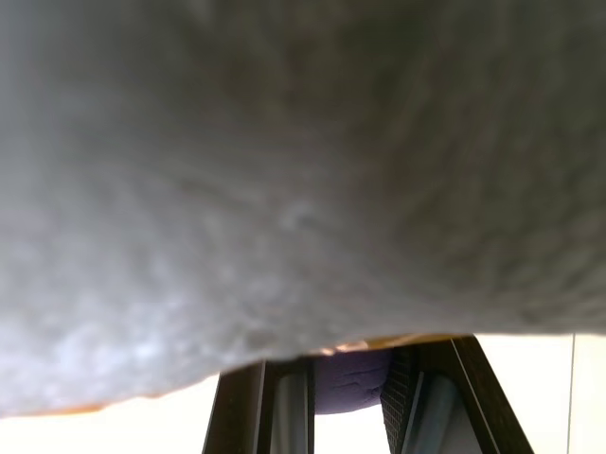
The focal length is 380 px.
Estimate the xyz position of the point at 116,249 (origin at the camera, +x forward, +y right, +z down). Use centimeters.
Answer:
(4.2, -2.1, 0.2)

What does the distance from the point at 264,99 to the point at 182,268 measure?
0.02m

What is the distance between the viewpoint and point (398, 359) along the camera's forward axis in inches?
2.95

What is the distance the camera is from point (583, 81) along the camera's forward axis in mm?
39

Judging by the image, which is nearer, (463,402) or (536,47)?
(536,47)

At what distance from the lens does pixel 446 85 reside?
4.0cm

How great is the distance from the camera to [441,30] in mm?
37

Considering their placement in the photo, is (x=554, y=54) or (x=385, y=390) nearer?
(x=554, y=54)

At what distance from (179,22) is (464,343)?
0.208 ft

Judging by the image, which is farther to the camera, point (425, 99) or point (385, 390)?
point (385, 390)

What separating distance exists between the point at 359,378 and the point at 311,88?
0.210 feet

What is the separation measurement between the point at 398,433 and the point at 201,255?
5.8 cm

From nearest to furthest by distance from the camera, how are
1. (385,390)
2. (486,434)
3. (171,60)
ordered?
(171,60) < (486,434) < (385,390)

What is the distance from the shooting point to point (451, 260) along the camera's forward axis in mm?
49

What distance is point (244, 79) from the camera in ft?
0.13

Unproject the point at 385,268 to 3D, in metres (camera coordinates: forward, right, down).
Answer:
(0.049, 0.011, 0.005)

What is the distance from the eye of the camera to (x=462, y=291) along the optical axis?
2.08 inches

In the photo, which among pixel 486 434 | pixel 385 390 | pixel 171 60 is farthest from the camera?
pixel 385 390

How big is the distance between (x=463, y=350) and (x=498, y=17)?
5.1 cm

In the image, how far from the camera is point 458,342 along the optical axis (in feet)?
0.21

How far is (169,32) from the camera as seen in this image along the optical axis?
36 millimetres

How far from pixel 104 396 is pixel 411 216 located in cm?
5.0

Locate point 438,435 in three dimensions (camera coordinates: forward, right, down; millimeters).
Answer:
(67, 25, 38)
